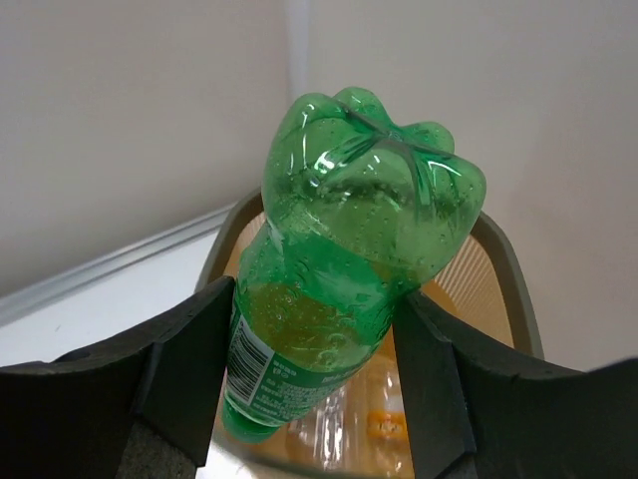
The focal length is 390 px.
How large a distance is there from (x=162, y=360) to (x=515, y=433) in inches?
2.66

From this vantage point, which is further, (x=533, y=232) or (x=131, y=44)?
(x=131, y=44)

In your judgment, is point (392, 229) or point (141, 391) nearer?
point (141, 391)

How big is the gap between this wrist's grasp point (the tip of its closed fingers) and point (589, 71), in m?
0.321

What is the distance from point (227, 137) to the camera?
70.2cm

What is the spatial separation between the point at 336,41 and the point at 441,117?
220 millimetres

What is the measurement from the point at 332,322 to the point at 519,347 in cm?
21.8

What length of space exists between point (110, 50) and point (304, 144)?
54.3 centimetres

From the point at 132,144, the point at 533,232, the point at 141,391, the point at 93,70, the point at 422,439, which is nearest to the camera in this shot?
the point at 141,391

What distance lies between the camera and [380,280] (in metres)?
0.109

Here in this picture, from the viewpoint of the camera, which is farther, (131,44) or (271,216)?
(131,44)

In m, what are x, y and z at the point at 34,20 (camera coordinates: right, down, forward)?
(-0.341, -0.251, 0.451)

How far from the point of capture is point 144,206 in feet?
2.261

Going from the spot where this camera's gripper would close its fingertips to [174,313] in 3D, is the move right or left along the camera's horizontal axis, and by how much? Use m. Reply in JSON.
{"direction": "left", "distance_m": 0.035}

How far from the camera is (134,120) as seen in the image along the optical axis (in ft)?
1.922

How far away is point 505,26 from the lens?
0.361m

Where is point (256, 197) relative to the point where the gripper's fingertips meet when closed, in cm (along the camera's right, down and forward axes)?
(-5.8, -5.5, 20.2)

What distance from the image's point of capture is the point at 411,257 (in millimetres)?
108

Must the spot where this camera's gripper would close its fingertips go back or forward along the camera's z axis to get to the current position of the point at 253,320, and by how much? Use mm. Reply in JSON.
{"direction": "back", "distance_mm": 28}

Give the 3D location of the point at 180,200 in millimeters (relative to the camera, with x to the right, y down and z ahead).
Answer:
(-274, -68, 728)

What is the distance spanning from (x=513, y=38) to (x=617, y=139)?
0.425ft

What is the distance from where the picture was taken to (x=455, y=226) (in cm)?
11.1

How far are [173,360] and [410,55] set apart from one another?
47.7 cm

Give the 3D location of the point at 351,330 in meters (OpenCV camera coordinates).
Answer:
(0.007, 0.029, 0.119)

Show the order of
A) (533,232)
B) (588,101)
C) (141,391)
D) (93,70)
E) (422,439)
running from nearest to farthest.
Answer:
(141,391) < (422,439) < (588,101) < (533,232) < (93,70)

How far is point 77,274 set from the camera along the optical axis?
66.3 cm

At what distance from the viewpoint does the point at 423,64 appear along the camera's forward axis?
46.2 cm
